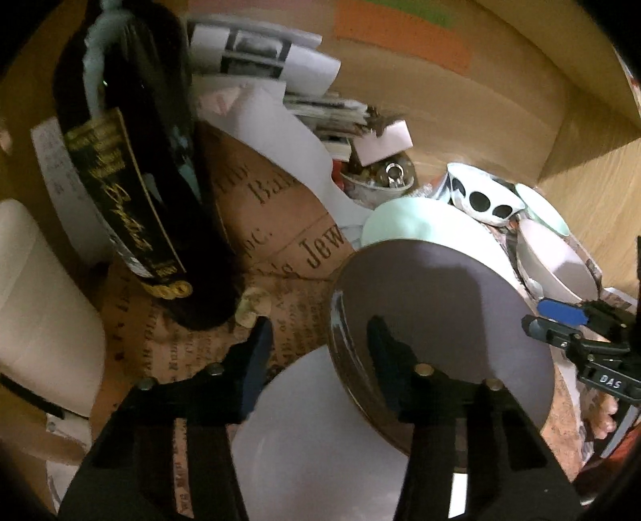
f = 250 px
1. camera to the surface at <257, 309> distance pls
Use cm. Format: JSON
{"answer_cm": 17.3}
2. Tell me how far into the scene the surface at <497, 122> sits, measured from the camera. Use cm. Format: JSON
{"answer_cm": 28.4}
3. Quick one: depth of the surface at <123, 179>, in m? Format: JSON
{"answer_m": 0.069}
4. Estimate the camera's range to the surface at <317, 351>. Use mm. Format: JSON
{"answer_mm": 139}
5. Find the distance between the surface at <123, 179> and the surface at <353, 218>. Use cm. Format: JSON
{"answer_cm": 20.4}
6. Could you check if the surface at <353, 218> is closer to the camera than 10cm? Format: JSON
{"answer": false}
